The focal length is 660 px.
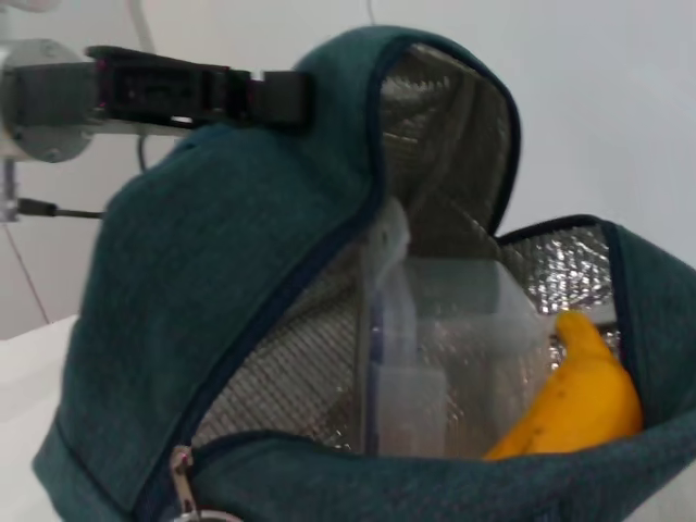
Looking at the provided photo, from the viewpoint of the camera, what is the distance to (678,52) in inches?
14.75

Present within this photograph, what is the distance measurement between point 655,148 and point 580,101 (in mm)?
61

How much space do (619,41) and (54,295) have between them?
46.25 inches

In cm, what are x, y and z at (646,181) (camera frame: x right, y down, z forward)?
(18.6, -5.3, 42.5)

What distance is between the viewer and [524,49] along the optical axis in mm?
465

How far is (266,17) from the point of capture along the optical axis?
0.77 m

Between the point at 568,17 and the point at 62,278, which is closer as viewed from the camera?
the point at 568,17

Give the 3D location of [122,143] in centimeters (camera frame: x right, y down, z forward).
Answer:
(-44.6, -23.0, 126.9)

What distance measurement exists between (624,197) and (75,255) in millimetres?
1101

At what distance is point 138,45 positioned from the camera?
1.25 metres

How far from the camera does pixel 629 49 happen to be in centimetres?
39.8

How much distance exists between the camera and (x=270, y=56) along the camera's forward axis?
79.6cm

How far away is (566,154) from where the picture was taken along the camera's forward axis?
47.2 cm

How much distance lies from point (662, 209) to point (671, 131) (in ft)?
0.17

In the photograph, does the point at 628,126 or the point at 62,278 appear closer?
the point at 628,126

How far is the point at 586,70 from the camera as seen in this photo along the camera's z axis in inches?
16.89
